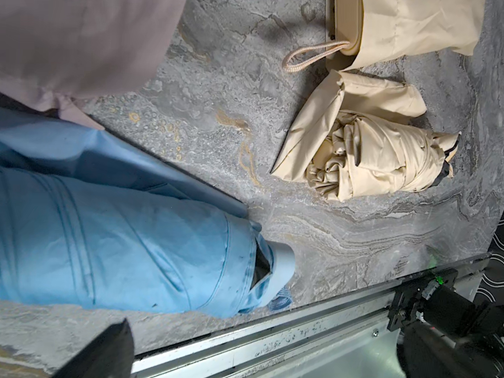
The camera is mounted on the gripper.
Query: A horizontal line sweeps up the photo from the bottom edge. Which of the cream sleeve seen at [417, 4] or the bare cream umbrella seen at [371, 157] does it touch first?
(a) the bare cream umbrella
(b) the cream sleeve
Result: a
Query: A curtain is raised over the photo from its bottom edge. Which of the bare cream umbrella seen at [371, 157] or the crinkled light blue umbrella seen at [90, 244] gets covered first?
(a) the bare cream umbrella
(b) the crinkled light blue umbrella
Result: b
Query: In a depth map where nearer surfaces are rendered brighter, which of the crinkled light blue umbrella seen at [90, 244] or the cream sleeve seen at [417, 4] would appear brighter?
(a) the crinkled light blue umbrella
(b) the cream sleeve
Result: a
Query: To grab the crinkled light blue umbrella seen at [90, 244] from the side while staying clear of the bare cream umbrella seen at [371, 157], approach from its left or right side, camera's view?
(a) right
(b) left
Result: b
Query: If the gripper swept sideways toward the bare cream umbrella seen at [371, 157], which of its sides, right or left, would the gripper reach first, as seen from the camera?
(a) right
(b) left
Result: b
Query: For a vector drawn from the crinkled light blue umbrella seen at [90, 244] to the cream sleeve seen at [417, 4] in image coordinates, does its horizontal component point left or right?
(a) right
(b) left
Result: a
